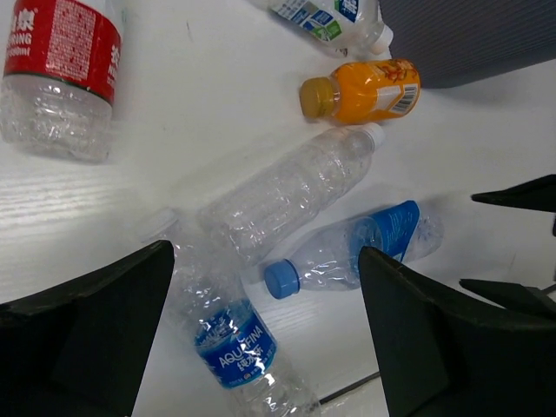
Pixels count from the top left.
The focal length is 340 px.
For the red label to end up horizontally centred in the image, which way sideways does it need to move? Right
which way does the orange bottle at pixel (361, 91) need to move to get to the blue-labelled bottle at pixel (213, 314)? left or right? Left
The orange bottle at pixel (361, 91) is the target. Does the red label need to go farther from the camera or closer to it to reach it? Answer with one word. Farther
